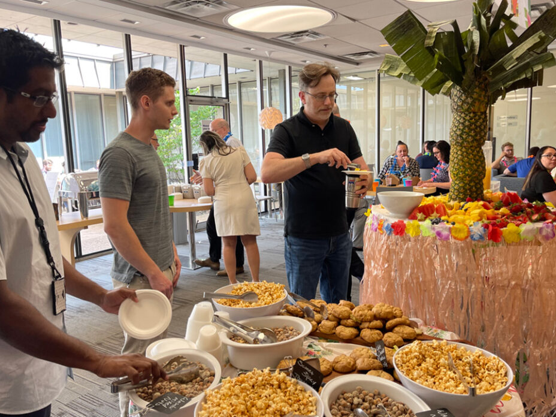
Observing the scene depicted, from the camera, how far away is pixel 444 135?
33.5ft

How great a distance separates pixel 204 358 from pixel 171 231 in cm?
106

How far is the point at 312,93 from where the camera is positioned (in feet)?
7.03

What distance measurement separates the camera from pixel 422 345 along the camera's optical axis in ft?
3.85

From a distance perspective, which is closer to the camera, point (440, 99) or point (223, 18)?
point (223, 18)

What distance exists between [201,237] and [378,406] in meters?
6.57

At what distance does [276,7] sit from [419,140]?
19.4 feet

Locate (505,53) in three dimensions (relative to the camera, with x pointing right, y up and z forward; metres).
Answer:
(1.02, 0.69, 1.95)

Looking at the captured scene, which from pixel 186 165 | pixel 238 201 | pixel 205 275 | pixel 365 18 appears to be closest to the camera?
pixel 238 201

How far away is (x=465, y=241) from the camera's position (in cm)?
170

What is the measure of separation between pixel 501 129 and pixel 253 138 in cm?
525

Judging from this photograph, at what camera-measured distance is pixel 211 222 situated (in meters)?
5.28

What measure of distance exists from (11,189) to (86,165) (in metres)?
5.62

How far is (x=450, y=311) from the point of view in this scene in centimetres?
175

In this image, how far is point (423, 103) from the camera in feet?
33.6

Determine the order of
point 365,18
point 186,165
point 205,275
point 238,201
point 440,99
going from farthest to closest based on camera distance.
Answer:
point 440,99 > point 186,165 > point 365,18 > point 205,275 > point 238,201

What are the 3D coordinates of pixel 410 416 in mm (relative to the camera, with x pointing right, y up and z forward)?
(276, -431, 908)

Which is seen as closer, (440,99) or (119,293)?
(119,293)

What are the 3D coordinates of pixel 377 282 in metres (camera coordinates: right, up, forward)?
(0.45, -0.33, 1.96)

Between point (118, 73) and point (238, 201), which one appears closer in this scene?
point (238, 201)

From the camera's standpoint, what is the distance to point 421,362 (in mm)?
1108

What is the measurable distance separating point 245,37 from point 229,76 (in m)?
1.62

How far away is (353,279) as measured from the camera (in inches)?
190
